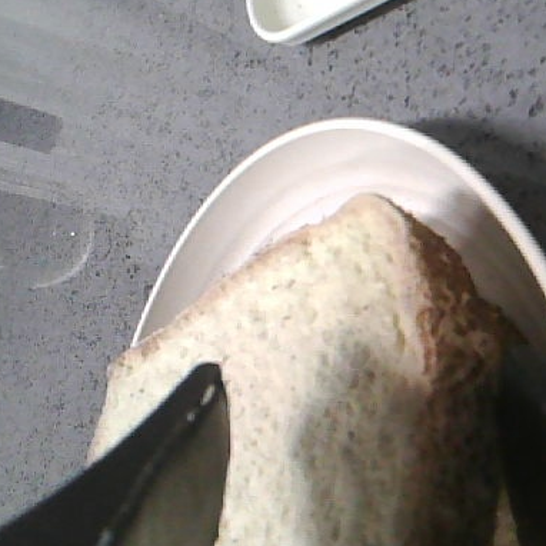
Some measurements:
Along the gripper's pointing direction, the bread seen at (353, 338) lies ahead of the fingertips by 0.6 inches.
